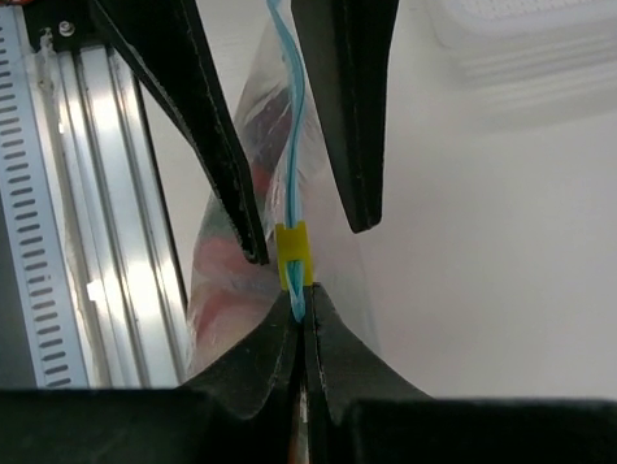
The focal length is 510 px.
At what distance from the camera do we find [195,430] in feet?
0.106

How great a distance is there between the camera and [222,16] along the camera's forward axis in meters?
0.477

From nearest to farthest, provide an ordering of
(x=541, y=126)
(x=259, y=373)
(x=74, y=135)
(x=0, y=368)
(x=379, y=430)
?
(x=379, y=430) < (x=259, y=373) < (x=0, y=368) < (x=74, y=135) < (x=541, y=126)

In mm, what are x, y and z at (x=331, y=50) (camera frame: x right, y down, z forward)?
(5, -35, 98)

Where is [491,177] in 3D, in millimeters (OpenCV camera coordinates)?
(174, -52, 480)

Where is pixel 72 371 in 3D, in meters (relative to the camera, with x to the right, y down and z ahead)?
(-0.195, 0.114, 0.420)

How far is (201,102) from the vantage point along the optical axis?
0.092 m

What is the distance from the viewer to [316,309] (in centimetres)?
11.9

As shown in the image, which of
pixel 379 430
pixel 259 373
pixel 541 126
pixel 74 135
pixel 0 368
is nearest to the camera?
pixel 379 430

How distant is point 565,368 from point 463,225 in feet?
0.523

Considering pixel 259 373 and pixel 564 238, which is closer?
pixel 259 373

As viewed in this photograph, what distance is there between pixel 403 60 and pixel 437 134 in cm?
8.0

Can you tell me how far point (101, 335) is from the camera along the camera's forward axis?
0.426m

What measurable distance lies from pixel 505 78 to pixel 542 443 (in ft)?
1.724

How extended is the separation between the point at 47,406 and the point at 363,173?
8.6cm

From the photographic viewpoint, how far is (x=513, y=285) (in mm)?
466

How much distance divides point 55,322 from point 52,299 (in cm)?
2.0

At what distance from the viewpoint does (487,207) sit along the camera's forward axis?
0.475 meters

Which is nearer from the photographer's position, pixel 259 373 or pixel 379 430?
pixel 379 430

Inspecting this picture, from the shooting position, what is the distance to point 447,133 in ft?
1.582

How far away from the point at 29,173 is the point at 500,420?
1.588ft

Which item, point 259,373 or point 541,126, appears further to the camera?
point 541,126

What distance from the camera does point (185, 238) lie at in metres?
0.444
